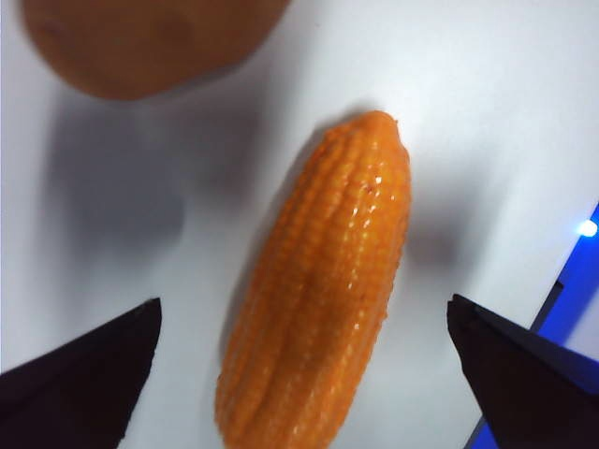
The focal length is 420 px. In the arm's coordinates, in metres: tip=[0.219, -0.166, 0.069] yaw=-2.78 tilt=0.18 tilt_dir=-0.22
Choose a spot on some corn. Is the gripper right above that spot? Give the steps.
Corn: pixel (319, 289)
Spot straight below the gripper: (311, 296)
Error right in the image ≈ 0.003 m
Error up in the image ≈ 0.002 m
Image right, in the arm's axes = (cos(yaw), sin(yaw)) = (cos(-2.78), sin(-2.78)) = (-0.935, -0.354)
Image up, in the arm's axes = (-sin(yaw), cos(yaw)) = (0.354, -0.935)
Move = error right * image right + error up * image up = 0.003 * (-0.935, -0.354) + 0.002 * (0.354, -0.935) = (-0.002, -0.003) m
New position = tip + move = (0.219, -0.166) + (-0.002, -0.003) = (0.217, -0.169) m
Distance to move = sqrt((-0.002)^2 + (-0.003)^2) = 0.004 m
Lined up (within 0.02 m)? 0.004 < 0.02, so yes
